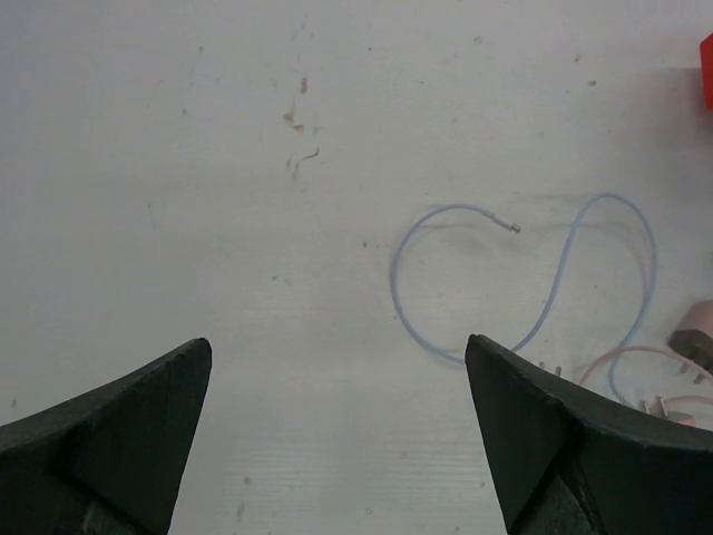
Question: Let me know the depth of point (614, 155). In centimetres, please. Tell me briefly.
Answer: Relative to the camera, point (614, 155) sits at a depth of 36.6 centimetres.

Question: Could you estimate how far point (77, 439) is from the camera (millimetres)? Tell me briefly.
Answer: The depth of point (77, 439) is 77 millimetres.

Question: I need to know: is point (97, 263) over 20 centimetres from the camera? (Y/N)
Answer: Y

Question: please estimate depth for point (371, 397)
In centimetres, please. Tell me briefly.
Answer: From the lens, point (371, 397) is about 33.1 centimetres away.

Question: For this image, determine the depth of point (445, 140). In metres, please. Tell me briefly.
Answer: Relative to the camera, point (445, 140) sits at a depth of 0.371 metres.

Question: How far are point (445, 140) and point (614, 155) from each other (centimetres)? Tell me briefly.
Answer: The direct distance between point (445, 140) and point (614, 155) works out to 14.5 centimetres.

